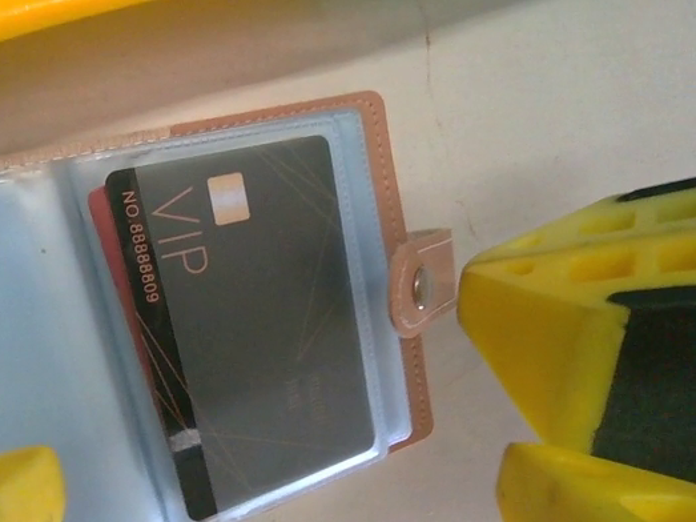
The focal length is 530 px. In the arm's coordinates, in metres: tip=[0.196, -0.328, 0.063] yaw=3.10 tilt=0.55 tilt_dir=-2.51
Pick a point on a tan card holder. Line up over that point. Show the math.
Tan card holder: pixel (377, 185)
Spot straight below the gripper: (215, 406)
Gap right in the picture ~ 0.049 m
Gap up in the picture ~ 0.053 m
Picture right, in the arm's axes = (cos(yaw), sin(yaw)) = (cos(3.10), sin(3.10)) = (-0.999, 0.042)
Picture up, in the arm's axes = (-sin(yaw), cos(yaw)) = (-0.042, -0.999)
Move = gap right * picture right + gap up * picture up = 0.049 * (-0.999, 0.042) + 0.053 * (-0.042, -0.999) = (-0.051, -0.051) m
Target = tip + move = (0.196, -0.328) + (-0.051, -0.051) = (0.145, -0.379) m
Distance to move = sqrt((-0.051)**2 + (-0.051)**2) = 0.072 m
Lined up already (within 0.02 m)? 0.072 >= 0.02, so no
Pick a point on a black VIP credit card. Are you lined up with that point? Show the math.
Black VIP credit card: pixel (257, 330)
Spot straight below the gripper: (215, 406)
Gap right in the picture ~ 0.010 m
Gap up in the picture ~ 0.017 m
Picture right, in the arm's axes = (cos(yaw), sin(yaw)) = (cos(3.10), sin(3.10)) = (-0.999, 0.042)
Picture up, in the arm's axes = (-sin(yaw), cos(yaw)) = (-0.042, -0.999)
Move = gap right * picture right + gap up * picture up = 0.010 * (-0.999, 0.042) + 0.017 * (-0.042, -0.999) = (-0.011, -0.017) m
Target = tip + move = (0.196, -0.328) + (-0.011, -0.017) = (0.185, -0.345) m
Distance to move = sqrt((-0.011)**2 + (-0.017)**2) = 0.02025 m
Lined up (within 0.02 m)? 0.02025 >= 0.02, so no
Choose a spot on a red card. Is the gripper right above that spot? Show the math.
Red card: pixel (111, 257)
Spot straight below the gripper: (215, 406)
Gap right in the picture ~ -0.023 m
Gap up in the picture ~ 0.037 m
Picture right, in the arm's axes = (cos(yaw), sin(yaw)) = (cos(3.10), sin(3.10)) = (-0.999, 0.042)
Picture up, in the arm's axes = (-sin(yaw), cos(yaw)) = (-0.042, -0.999)
Move = gap right * picture right + gap up * picture up = -0.023 * (-0.999, 0.042) + 0.037 * (-0.042, -0.999) = (0.021, -0.038) m
Target = tip + move = (0.196, -0.328) + (0.021, -0.038) = (0.217, -0.366) m
Distance to move = sqrt(0.021**2 + (-0.038)**2) = 0.043 m
Lined up (within 0.02 m)? 0.043 >= 0.02, so no
